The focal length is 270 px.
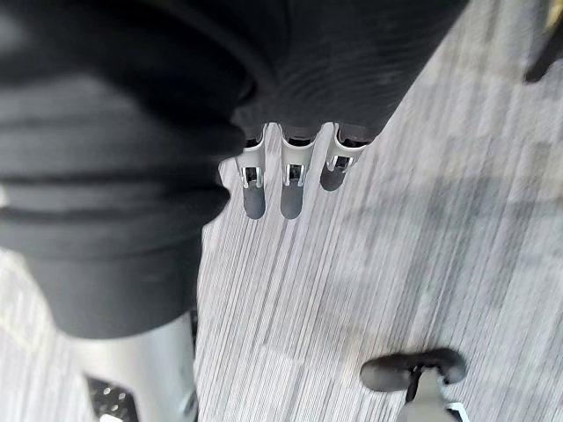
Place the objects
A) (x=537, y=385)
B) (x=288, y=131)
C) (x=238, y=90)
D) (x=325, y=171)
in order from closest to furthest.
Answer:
1. (x=238, y=90)
2. (x=288, y=131)
3. (x=325, y=171)
4. (x=537, y=385)

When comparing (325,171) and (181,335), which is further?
(325,171)

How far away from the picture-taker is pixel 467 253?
1.499 ft

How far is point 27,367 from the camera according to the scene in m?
1.053

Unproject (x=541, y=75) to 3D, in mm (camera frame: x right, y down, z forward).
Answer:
(438, -241, 419)

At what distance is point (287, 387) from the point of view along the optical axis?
56.1cm

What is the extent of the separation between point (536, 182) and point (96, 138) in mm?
594

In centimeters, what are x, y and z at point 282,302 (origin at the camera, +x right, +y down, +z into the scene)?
(1.9, 17.6, 57.5)

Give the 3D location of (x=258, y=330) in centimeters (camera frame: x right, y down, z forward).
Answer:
(-3.6, 24.4, 59.5)

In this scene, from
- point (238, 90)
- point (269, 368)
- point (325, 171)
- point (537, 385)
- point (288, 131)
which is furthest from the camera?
point (269, 368)

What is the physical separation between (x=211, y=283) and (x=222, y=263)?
60 mm

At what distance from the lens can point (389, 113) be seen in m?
0.089

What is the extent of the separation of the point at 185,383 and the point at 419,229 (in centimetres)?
51.3

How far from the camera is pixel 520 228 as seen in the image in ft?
1.409

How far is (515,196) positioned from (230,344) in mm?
631

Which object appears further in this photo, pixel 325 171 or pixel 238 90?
pixel 325 171

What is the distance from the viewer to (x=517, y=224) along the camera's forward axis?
0.431 meters

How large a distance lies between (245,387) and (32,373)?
1.029 meters

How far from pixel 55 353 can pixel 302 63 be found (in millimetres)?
1308

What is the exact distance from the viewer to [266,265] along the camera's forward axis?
0.596 m

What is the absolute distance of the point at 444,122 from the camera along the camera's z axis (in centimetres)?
47.5

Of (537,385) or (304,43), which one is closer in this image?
(304,43)

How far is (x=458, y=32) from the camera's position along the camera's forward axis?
1.543 ft
